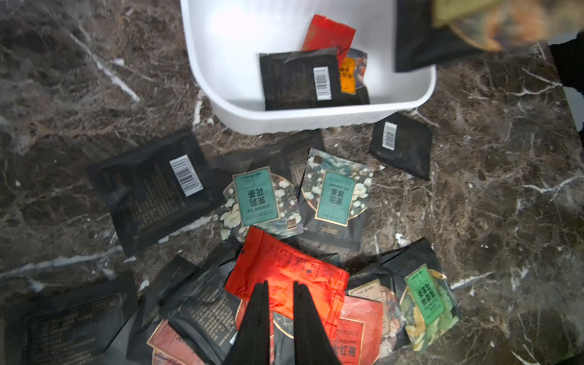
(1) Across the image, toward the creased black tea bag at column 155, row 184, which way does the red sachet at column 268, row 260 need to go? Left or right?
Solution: Left.
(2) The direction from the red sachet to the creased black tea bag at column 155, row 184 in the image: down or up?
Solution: Up.
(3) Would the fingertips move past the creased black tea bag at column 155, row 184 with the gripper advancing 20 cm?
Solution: Yep.
